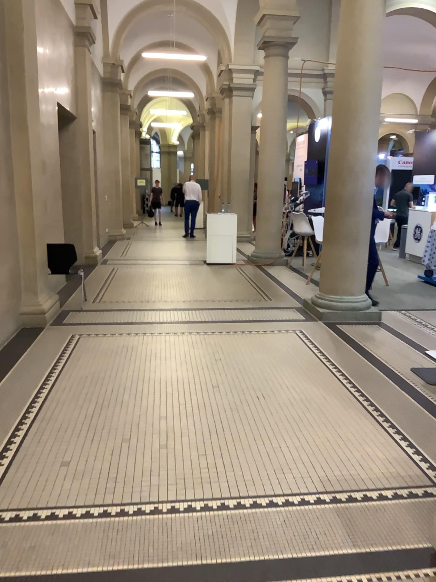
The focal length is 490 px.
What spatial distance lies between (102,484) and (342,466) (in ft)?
4.26

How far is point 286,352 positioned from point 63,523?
106 inches

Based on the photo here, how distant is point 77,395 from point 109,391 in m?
0.23

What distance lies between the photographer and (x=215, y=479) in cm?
254

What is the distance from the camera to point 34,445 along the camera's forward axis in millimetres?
2832

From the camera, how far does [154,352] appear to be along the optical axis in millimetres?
4438

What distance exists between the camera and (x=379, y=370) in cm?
407

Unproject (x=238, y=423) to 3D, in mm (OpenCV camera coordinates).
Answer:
(138, 892, 3141)

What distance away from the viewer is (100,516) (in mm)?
2250

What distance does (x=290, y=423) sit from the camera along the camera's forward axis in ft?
10.3

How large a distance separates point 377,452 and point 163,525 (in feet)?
4.37

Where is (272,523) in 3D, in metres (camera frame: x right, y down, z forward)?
(0.25, 1.09, 2.23)

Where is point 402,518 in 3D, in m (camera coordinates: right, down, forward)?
(0.86, 1.09, 2.27)

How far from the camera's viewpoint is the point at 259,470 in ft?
8.63

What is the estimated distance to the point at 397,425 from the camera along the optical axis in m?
3.14

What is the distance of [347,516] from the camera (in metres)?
2.28
